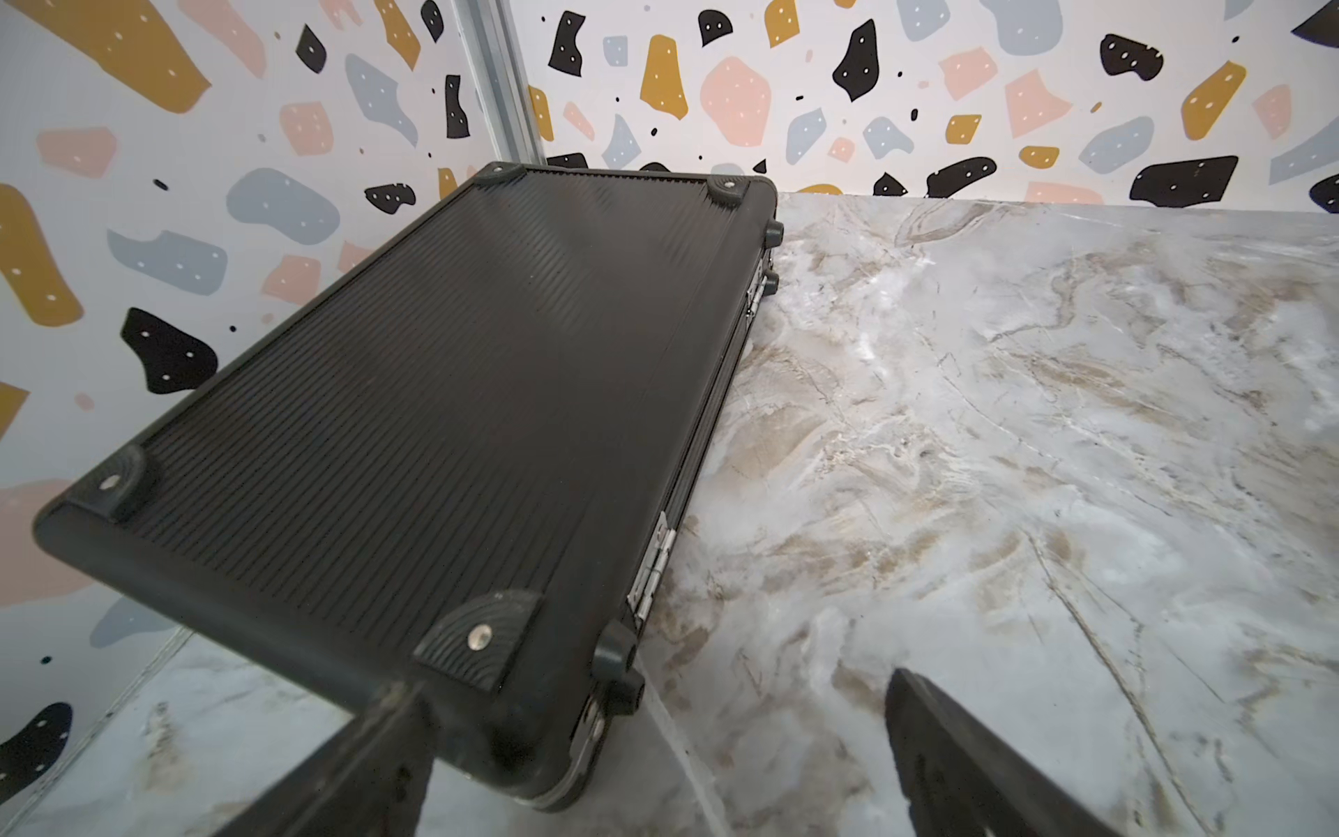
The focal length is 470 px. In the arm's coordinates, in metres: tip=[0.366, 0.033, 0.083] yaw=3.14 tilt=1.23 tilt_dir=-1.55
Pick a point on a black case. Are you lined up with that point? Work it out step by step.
Black case: pixel (429, 472)
Going straight down, the gripper lands at: (680, 779)
Error right in the picture ~ -0.080 m
Error up in the picture ~ 0.073 m
Picture right, in the arm's axes = (cos(yaw), sin(yaw)) = (cos(3.14), sin(3.14)) = (-1.000, 0.002)
Picture up, in the arm's axes = (-sin(yaw), cos(yaw)) = (-0.002, -1.000)
Move = error right * picture right + error up * picture up = -0.080 * (-1.000, 0.002) + 0.073 * (-0.002, -1.000) = (0.080, -0.073) m
New position = tip + move = (0.366, 0.033) + (0.080, -0.073) = (0.446, -0.040) m
Length of the move = sqrt(0.080**2 + (-0.073)**2) = 0.108 m
Lined up (within 0.02 m)? 0.108 >= 0.02, so no
